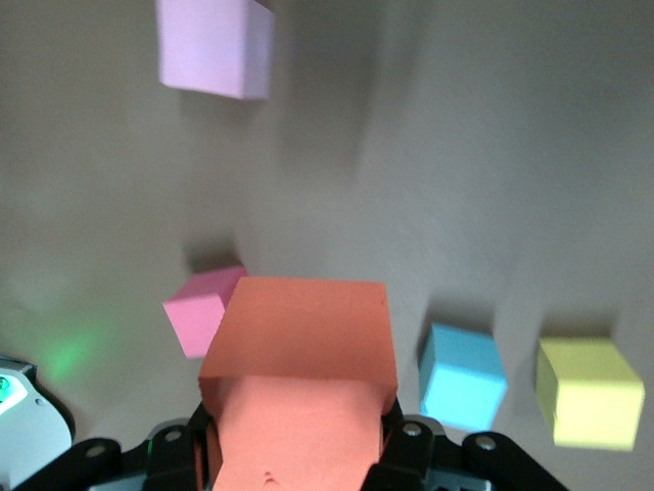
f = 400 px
which nearer pixel column 609, row 457 vs pixel column 598, row 425 - Pixel column 598, row 425.
which nearer pixel column 255, row 160 vs pixel column 189, row 456 - Pixel column 189, row 456.
which nearer pixel column 449, row 427 vs pixel column 615, row 423 - Pixel column 615, row 423.
estimated depth of pixel column 249, row 102 - 0.33 m.
